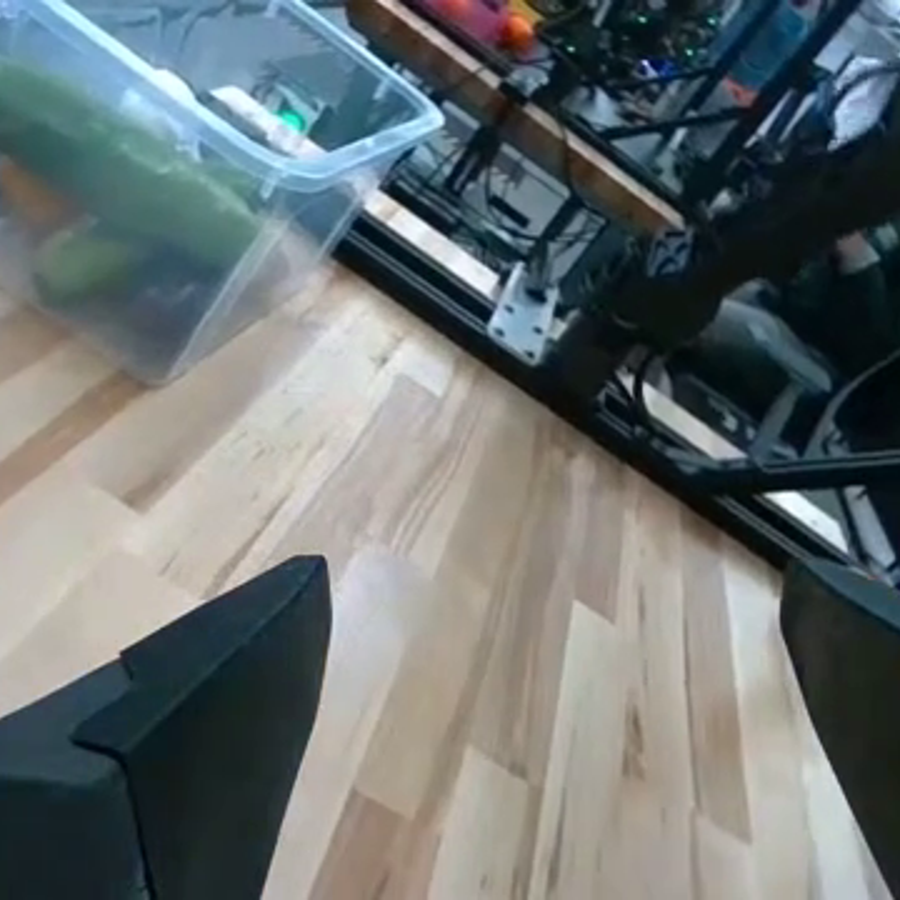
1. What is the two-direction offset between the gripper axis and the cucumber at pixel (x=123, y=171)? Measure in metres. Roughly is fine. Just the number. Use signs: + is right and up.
[-0.18, 0.05]
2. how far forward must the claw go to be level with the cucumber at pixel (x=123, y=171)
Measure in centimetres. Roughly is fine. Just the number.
29
